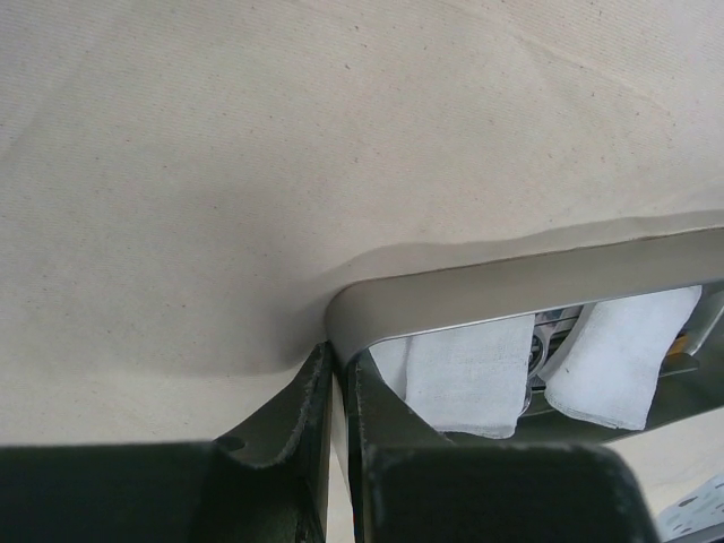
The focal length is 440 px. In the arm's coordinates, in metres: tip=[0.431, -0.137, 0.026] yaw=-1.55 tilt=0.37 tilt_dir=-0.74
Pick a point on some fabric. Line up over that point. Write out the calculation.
Fabric: at (604, 379)
Going straight down, the gripper lands at: (339, 331)
Offset right in the picture ≈ 0.103 m
Offset up in the picture ≈ -0.029 m
Picture right, in the arm's axes = (cos(yaw), sin(yaw)) = (cos(-1.55), sin(-1.55)) = (0.021, -1.000)
Picture up, in the arm's axes = (-sin(yaw), cos(yaw)) = (1.000, 0.021)
Move = offset right * picture right + offset up * picture up = 0.103 * (0.021, -1.000) + (-0.029) * (1.000, 0.021) = (-0.027, -0.104) m
New position = tip + move = (0.431, -0.137) + (-0.027, -0.104) = (0.404, -0.241) m
Length of the move = sqrt((-0.027)^2 + (-0.104)^2) = 0.107 m
Lined up already (within 0.02 m)? 0.107 >= 0.02, so no
